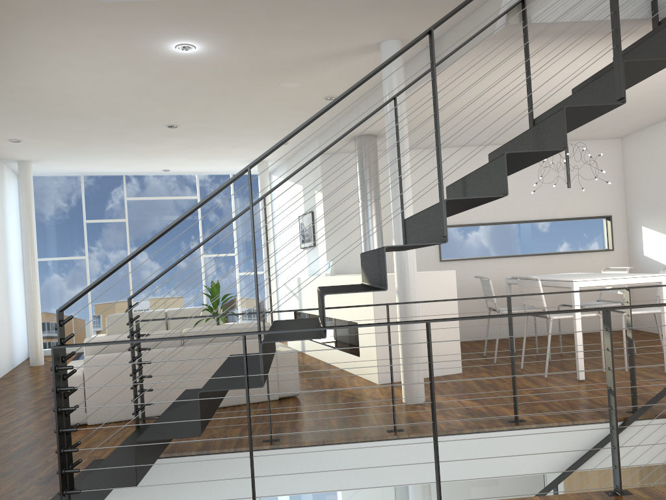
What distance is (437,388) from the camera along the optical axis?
13.7ft

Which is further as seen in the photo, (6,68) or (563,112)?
(6,68)

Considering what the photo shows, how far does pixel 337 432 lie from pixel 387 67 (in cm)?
235

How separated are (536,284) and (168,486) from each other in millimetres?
2956

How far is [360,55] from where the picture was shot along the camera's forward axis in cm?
405

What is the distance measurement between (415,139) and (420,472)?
3.77 m

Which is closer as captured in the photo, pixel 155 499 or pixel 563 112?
pixel 563 112

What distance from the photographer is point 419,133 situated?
18.8ft

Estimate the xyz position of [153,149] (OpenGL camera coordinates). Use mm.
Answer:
(-2047, 1320, -6587)

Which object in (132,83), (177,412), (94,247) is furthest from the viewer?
(94,247)

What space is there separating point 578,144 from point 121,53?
507 centimetres

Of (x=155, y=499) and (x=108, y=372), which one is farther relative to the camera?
(x=108, y=372)

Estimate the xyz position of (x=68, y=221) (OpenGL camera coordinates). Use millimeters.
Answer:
(-3603, 600, -7857)

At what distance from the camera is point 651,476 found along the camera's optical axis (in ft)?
13.4

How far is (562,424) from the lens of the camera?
3.17 metres

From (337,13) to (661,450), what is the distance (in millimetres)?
3073

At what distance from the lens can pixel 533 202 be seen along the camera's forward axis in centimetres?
658

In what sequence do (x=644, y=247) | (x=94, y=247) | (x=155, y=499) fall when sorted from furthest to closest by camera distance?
(x=94, y=247) > (x=644, y=247) > (x=155, y=499)

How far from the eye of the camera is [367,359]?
15.3 ft

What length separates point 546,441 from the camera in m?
3.16

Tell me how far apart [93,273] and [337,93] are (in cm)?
478

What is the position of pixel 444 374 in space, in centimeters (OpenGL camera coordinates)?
(90, -88, -467)

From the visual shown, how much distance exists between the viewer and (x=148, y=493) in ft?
9.99
